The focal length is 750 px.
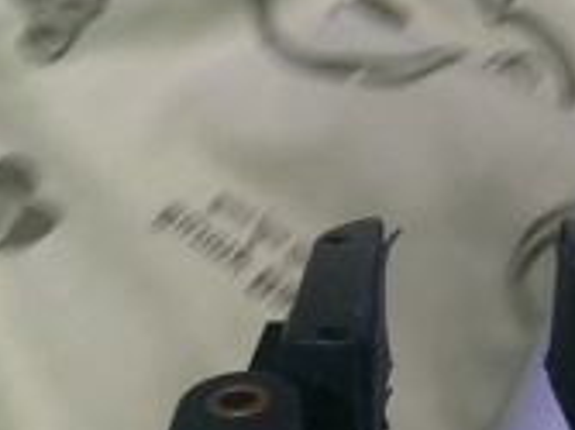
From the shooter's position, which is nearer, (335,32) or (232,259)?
(232,259)

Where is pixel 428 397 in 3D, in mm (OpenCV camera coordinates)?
(30, 39, 155)

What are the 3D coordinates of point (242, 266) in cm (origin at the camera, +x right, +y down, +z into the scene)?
(-1.0, 1.2, 17.7)

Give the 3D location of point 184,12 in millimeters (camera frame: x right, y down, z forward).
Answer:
(-27, -55, 213)

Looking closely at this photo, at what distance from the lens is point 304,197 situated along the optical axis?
182 mm

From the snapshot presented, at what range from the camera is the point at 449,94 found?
0.187 metres

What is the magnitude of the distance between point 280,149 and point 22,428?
3.35 inches

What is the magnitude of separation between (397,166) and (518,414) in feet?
0.215

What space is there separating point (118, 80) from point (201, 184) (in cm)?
4.0

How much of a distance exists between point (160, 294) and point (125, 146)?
42mm

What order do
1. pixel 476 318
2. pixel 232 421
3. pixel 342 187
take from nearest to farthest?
pixel 232 421 → pixel 476 318 → pixel 342 187

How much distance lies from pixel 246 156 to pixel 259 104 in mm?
15

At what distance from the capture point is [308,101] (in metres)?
0.194

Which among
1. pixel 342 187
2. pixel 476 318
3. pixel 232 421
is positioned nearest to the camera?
pixel 232 421

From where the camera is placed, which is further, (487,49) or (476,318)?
(487,49)

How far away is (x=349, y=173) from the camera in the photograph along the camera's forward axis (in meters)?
0.183

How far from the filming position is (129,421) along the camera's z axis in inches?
6.44

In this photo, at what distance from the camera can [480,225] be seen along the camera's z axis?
17.0cm

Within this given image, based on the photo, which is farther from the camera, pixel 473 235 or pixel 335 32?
pixel 335 32

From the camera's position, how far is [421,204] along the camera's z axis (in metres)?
0.175

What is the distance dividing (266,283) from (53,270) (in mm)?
51

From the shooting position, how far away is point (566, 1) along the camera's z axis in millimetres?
193

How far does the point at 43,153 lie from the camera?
0.200 metres
